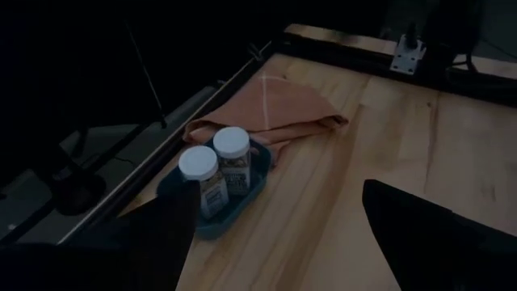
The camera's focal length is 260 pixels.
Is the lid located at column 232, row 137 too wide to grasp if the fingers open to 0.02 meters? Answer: yes
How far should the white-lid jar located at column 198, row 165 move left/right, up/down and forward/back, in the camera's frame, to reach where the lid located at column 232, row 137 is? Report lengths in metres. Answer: 0.036 to the right, 0.033 up, 0.028 forward
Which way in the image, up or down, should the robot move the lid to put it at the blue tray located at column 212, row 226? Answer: down
